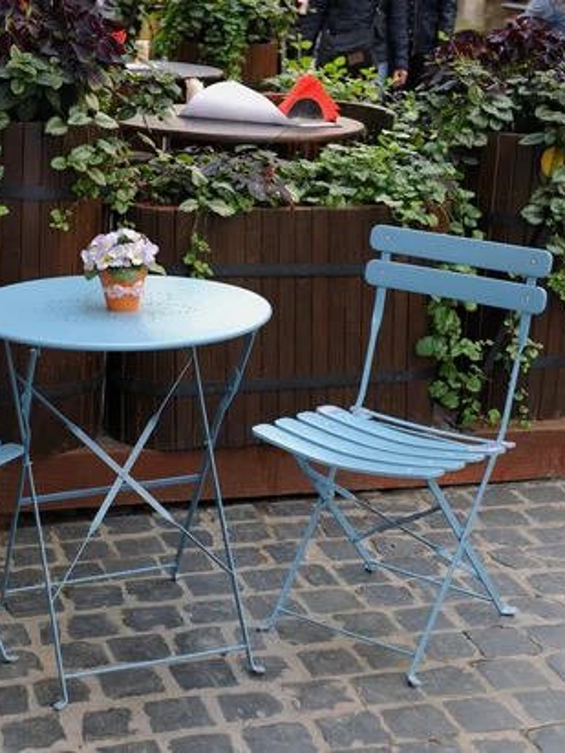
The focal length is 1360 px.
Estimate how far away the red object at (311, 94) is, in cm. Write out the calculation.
Edges: (278, 107), (338, 107)
Actual span ≈ 26.3 cm
Span in pixels = 338 - 278 = 60 px
Distance = focal length × actual span / span in pixels = 1360 × 26.3 / 60 = 596.1 cm
